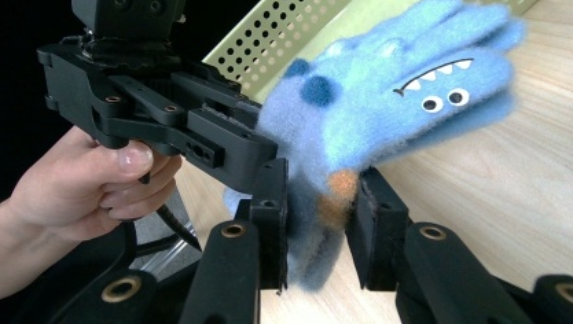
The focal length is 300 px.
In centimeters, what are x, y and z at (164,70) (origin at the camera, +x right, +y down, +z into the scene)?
(-6.9, -5.2, 16.7)

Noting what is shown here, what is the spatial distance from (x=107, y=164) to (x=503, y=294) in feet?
0.52

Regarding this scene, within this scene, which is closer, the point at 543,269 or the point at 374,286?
the point at 374,286

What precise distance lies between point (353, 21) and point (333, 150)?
1.078 ft

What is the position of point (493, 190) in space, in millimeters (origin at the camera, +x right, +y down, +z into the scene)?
(143, 19, 205)

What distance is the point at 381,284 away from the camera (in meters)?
0.07

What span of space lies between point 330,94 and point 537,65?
0.22 meters

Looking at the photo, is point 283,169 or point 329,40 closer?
point 283,169

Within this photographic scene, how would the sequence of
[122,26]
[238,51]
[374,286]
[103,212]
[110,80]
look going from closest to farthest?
[374,286]
[110,80]
[122,26]
[103,212]
[238,51]

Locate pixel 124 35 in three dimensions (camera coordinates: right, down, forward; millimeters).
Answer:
(-90, -71, 164)

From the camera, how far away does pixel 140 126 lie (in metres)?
0.12

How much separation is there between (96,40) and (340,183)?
0.15 m

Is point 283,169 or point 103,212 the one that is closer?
point 283,169

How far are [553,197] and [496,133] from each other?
0.184ft

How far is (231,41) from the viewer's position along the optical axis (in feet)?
1.15

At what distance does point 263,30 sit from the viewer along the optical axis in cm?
35.8

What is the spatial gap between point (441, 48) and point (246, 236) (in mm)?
75

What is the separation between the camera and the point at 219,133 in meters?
0.12

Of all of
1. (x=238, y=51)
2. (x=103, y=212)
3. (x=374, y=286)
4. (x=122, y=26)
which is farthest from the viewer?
(x=238, y=51)

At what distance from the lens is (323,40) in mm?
377

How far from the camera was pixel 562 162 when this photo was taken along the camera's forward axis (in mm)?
191

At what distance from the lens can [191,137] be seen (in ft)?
0.39

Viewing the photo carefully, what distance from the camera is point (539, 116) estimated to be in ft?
0.69
